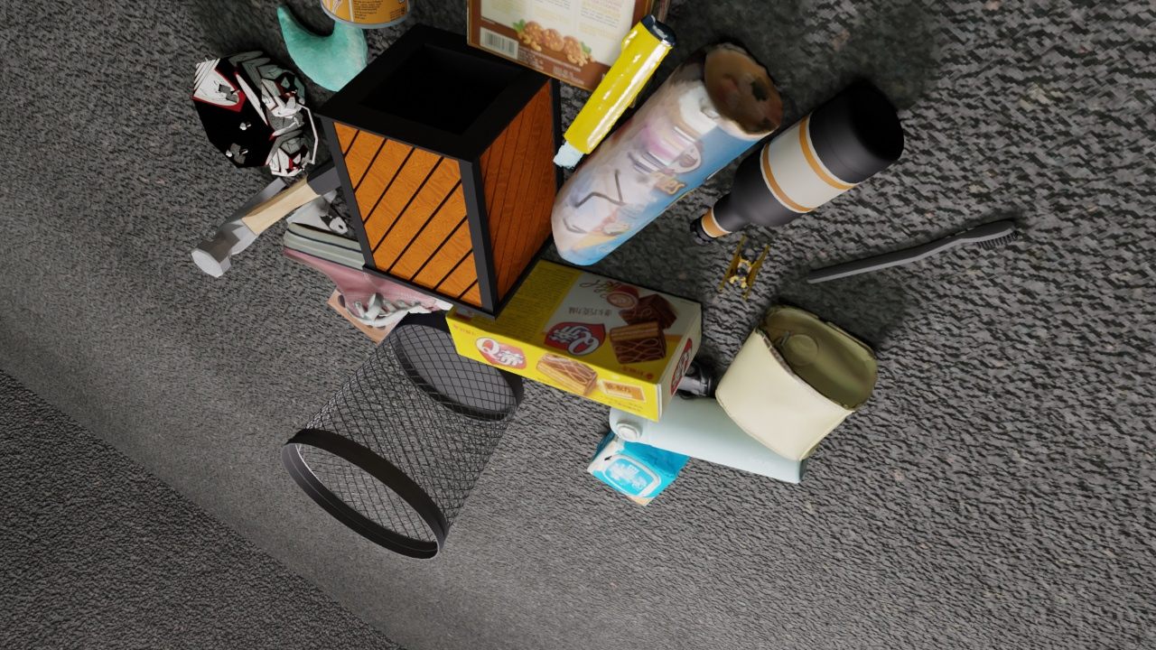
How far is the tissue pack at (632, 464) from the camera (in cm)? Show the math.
Edges: (598, 444), (675, 479)
Actual size across the view ≈ 10.2 cm
Apparent size = √((675 − 598)² + (479 − 444)²) = 85 px
Focal length ≈ 830 px
Distance from the camera = focal length × actual size ÷ apparent size = 830 × 10.2 ÷ 85 = 99.6 cm
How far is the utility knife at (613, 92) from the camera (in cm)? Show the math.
Edges: (662, 23), (560, 166)
Actual size across the view ≈ 12.9 cm
Apparent size = √((662 − 560)² + (166 − 23)²) = 176 px
Distance from the camera = focal length × actual size ÷ apparent size = 830 × 12.9 ÷ 176 = 60.8 cm
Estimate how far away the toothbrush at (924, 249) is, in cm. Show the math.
Edges: (805, 280), (1016, 225)
Actual size across the view ≈ 16.7 cm
Apparent size = √((1016 − 805)² + (280 − 225)²) = 218 px
Distance from the camera = focal length × actual size ÷ apparent size = 830 × 16.7 ÷ 218 = 63.6 cm
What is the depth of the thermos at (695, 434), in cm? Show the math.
Edges: (609, 412), (805, 463)
Actual size across the view ≈ 21.2 cm
Apparent size = √((805 − 609)² + (463 − 412)²) = 203 px
Distance from the camera = focal length × actual size ÷ apparent size = 830 × 21.2 ÷ 203 = 86.7 cm
